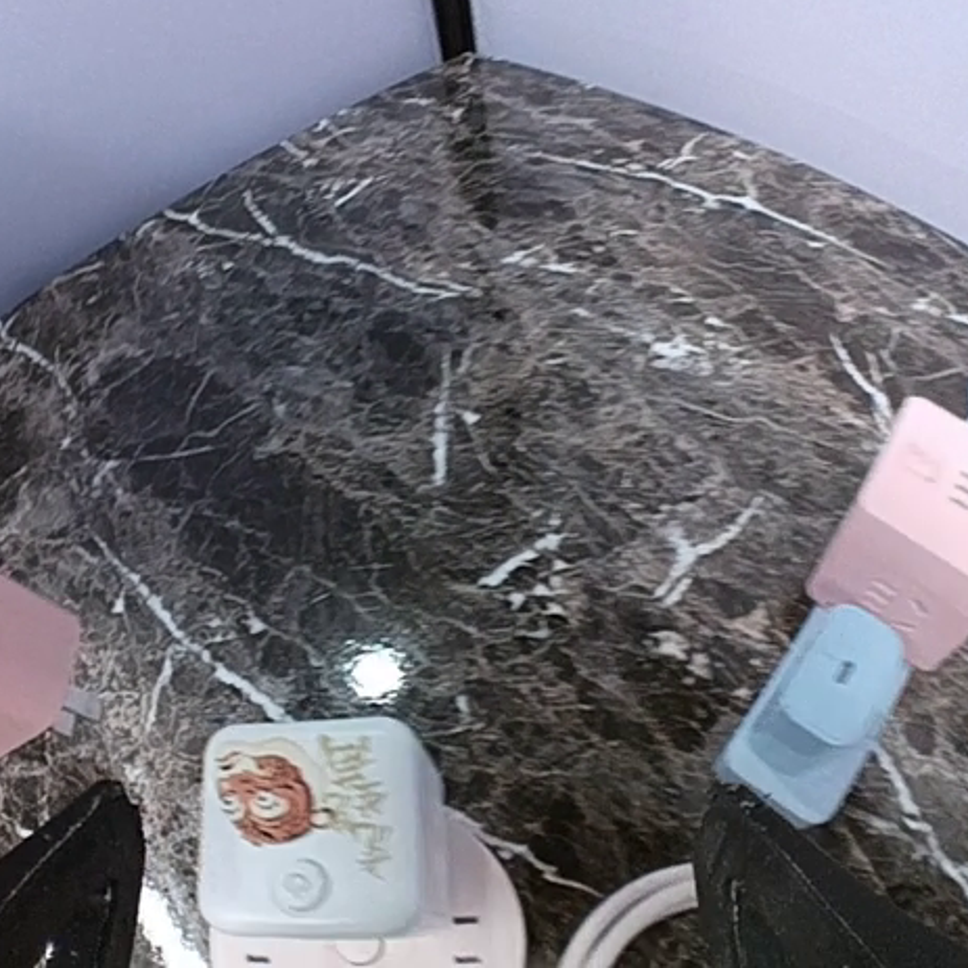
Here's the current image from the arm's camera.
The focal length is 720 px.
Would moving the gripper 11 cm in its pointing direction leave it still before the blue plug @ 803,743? No
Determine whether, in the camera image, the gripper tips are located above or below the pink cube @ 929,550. In the camera image, the gripper tips are below the pink cube @ 929,550.
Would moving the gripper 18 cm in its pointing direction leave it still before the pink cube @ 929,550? No
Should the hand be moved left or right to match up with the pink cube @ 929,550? My answer: right.
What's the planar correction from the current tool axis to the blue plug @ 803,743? It's 10.9 cm right and 5.9 cm down in the gripper's frame.
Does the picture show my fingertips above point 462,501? No.
